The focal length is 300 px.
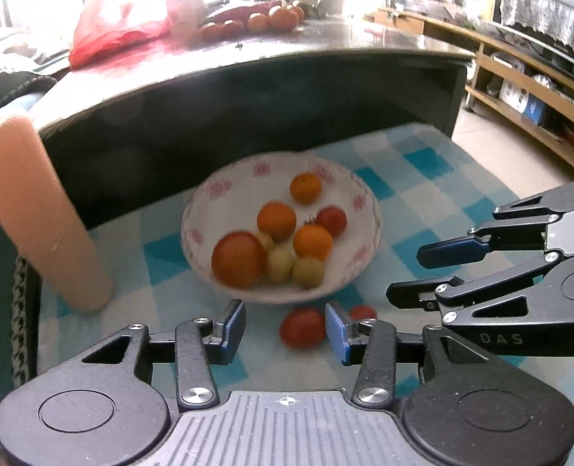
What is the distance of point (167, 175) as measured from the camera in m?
0.305

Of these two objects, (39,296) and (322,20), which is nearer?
(39,296)

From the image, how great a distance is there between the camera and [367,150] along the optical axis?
0.371 meters

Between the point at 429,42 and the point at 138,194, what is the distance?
1.545 ft

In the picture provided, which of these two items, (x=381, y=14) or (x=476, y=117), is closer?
(x=476, y=117)

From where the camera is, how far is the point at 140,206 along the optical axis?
1.033 feet

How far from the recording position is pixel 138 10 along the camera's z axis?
17.48 inches

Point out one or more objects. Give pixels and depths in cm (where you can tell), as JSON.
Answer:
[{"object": "smaller red tomato", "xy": [363, 312]}, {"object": "wooden shelf", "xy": [529, 86]}, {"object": "dark table", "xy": [328, 61], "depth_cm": 27.7}, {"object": "large red-orange tomato", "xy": [238, 259], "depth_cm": 21.3}, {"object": "red bag", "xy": [117, 30], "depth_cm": 45.5}, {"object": "pink cylinder", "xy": [41, 217], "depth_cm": 15.2}]

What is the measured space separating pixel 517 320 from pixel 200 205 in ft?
0.887

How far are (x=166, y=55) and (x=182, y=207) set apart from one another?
20.8 cm

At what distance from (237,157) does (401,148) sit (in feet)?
0.725

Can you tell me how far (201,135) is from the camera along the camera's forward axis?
28.8 cm

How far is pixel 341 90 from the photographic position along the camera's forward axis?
0.317 meters

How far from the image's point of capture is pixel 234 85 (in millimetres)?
260

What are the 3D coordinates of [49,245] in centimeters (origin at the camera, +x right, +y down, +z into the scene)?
(-17.0, 0.8, 16.4)

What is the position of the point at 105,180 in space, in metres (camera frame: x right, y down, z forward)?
(-0.192, -0.057, 0.270)

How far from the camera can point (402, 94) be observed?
0.359m
